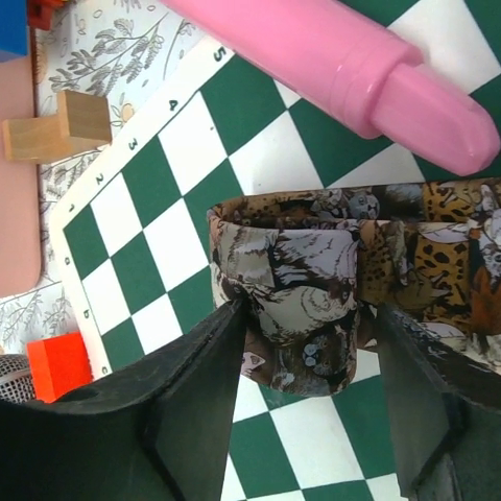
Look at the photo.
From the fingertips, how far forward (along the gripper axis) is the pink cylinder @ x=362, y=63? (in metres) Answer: 0.045m.
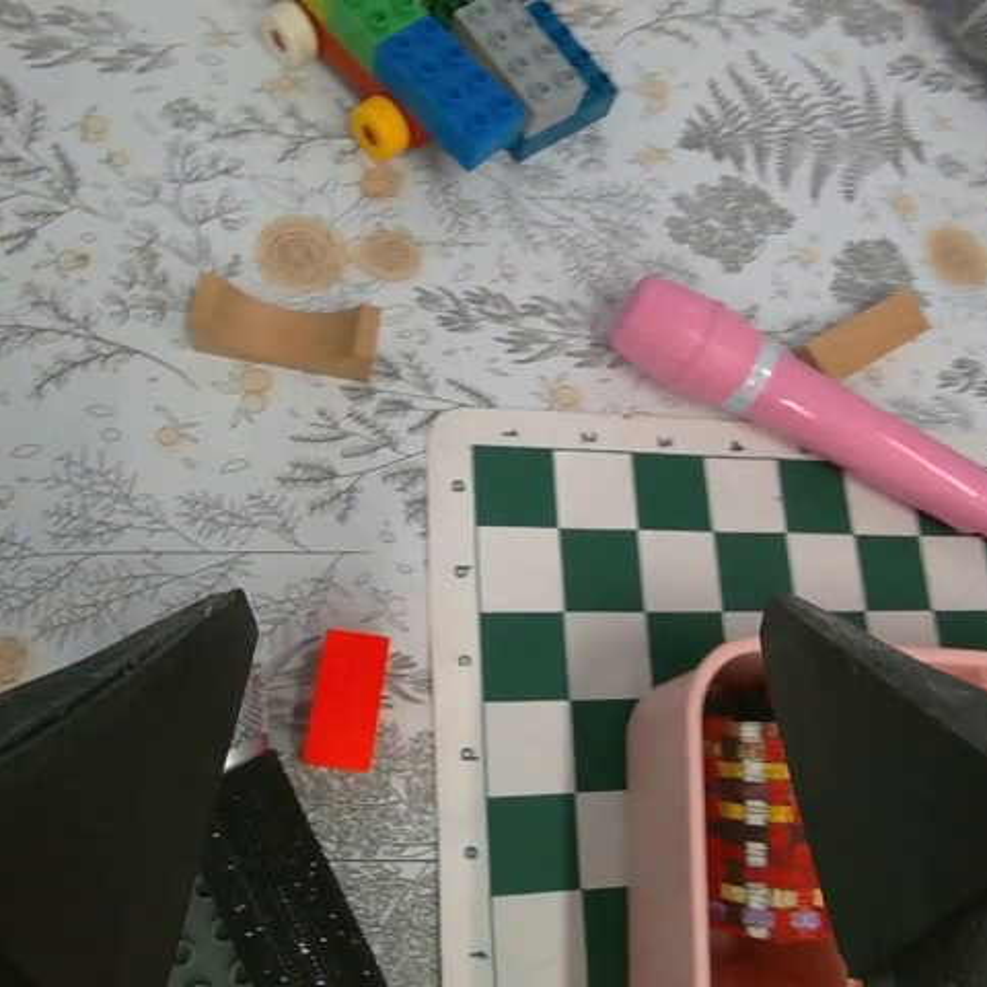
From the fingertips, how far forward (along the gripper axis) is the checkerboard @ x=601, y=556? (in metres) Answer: 0.152m.
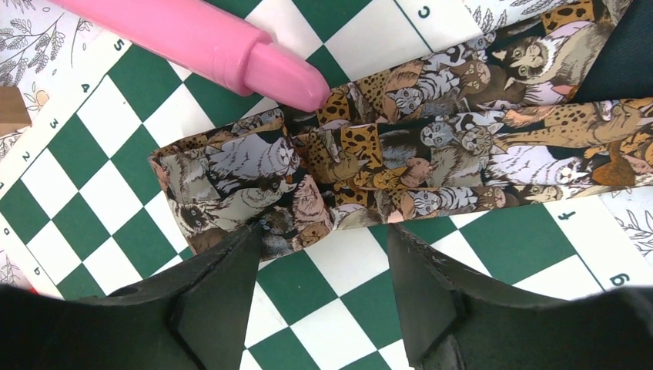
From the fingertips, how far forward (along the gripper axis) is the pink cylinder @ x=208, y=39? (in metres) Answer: 0.060m.
